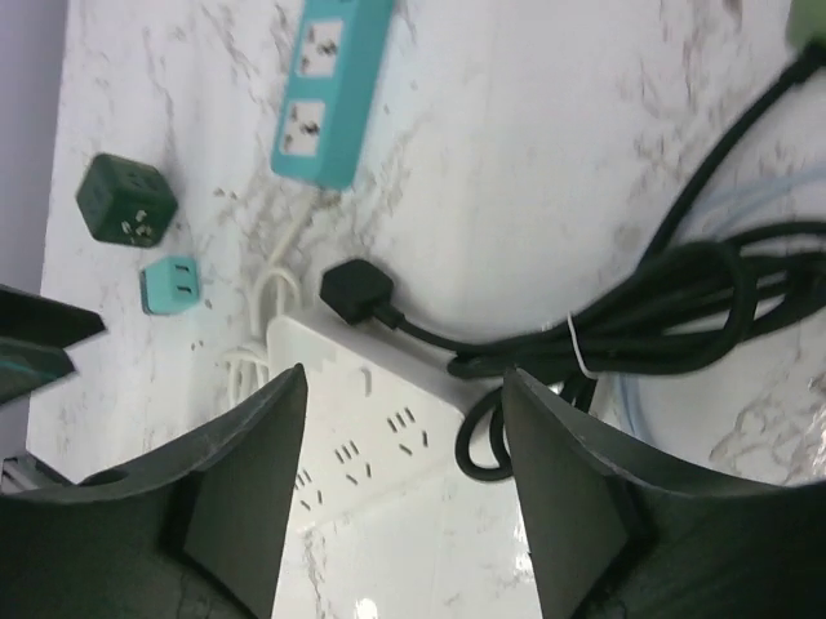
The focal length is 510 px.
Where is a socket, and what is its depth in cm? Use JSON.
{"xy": [385, 409], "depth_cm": 26.2}
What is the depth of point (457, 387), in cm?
25.9
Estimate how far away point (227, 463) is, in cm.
8.6
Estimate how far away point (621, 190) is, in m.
0.235
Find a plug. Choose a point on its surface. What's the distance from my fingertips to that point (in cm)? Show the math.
Where the fingertips would meet: pixel (404, 381), depth ≈ 14.9 cm
Plug: pixel (356, 289), depth ≈ 28.9 cm
Ahead = object depth − fingertip depth = 28.9 − 14.9 = 14.0 cm
Right of the fingertips ≈ -2.9 cm
Down from the fingertips ≈ -3.3 cm
Total distance = √(ahead² + right² + down²) = √(14.0² + (-2.9)² + (-3.3)²) = 14.7 cm
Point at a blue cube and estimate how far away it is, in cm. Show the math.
Pixel: (171, 290)
Edge pixels: (167, 257), (172, 314)
Apparent size = √((172 − 167)² + (314 − 257)²) = 57 px
Real size ≈ 4.7 cm
Distance = focal length × real size / apparent size = 510 × 4.7 / 57 = 42.1 cm
